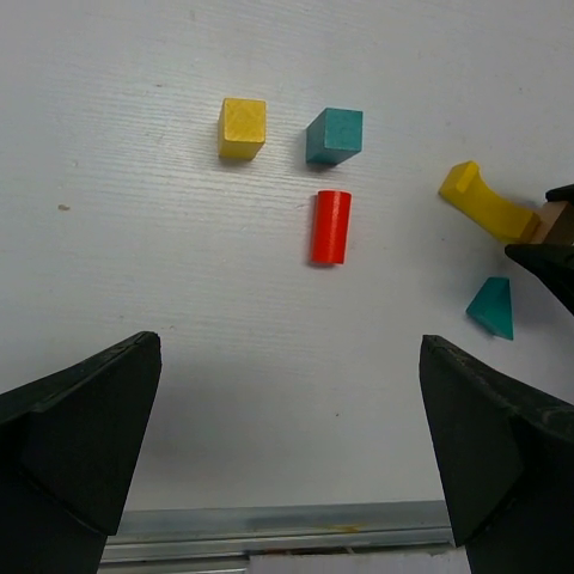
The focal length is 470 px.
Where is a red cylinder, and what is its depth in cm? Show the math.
Position in the image: (333, 203)
Edges: (326, 263), (334, 191)
Size in the image = √((334 - 326)² + (263 - 191)²) = 72 px
True size ≈ 5.0 cm
Distance = focal length · true size / size in the image = 470 · 5.0 / 72 = 32.6 cm
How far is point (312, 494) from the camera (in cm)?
36.3
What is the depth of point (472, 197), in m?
0.357
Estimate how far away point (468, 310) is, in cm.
37.8
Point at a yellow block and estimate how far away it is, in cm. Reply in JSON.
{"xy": [506, 220], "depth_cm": 36.5}
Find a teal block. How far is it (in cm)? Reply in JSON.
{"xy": [333, 134], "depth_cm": 29.0}
